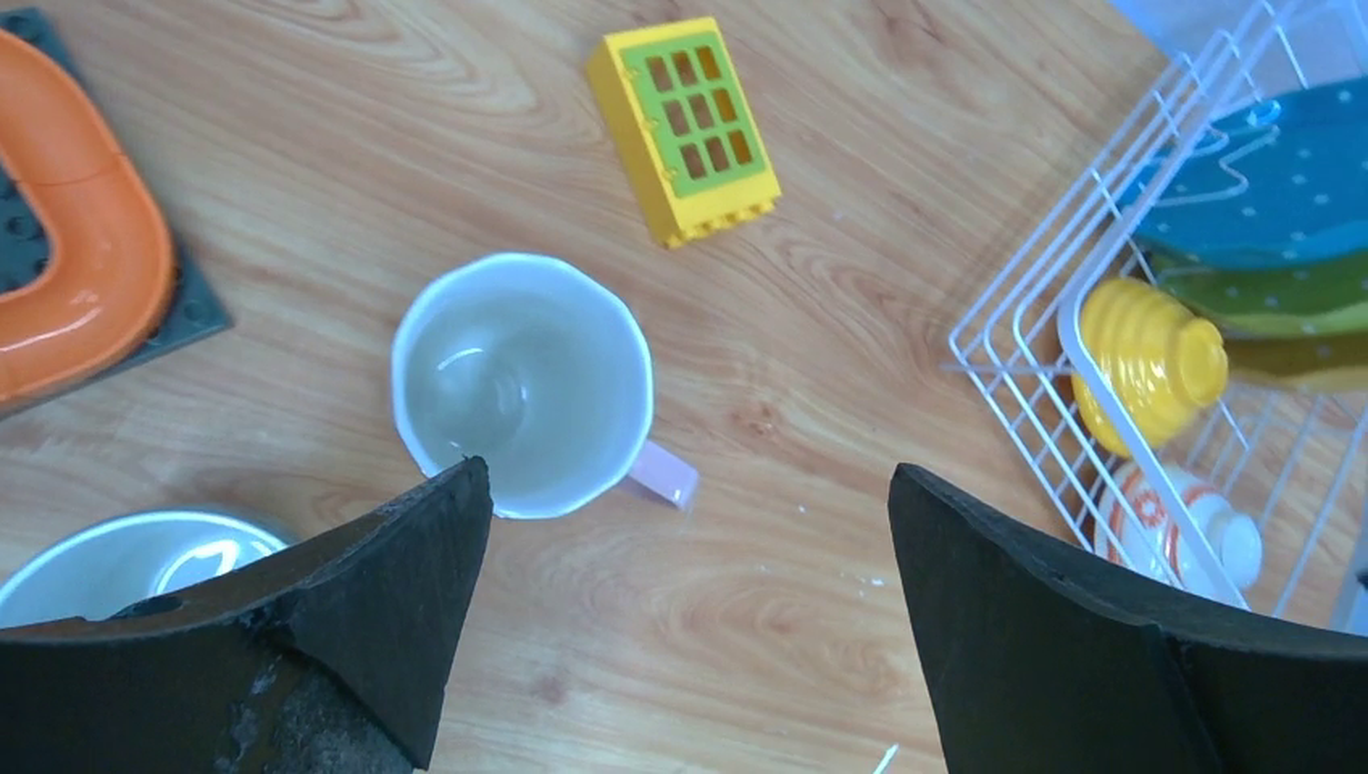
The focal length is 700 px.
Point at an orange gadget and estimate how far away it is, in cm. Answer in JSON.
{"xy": [75, 276], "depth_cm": 23.5}
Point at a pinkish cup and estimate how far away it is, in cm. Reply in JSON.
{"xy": [526, 384], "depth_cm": 31.3}
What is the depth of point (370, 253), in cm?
30.1
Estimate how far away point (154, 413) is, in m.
0.264
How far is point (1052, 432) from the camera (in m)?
0.485
